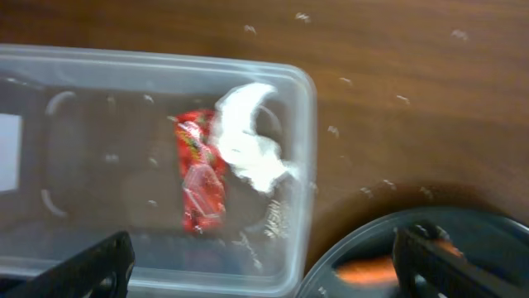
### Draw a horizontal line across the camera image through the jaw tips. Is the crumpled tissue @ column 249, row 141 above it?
Yes.

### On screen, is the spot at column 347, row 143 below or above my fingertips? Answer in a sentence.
The spot at column 347, row 143 appears above the fingertips in the shot.

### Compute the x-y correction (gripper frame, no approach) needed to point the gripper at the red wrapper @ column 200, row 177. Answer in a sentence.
Move 7.2cm left and 8.9cm down.

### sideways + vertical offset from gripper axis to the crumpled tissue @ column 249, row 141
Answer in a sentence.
It's 1.7cm left and 4.6cm down.

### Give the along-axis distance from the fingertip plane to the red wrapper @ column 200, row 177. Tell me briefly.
18.6cm more.

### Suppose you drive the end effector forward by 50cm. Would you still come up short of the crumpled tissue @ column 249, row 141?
No

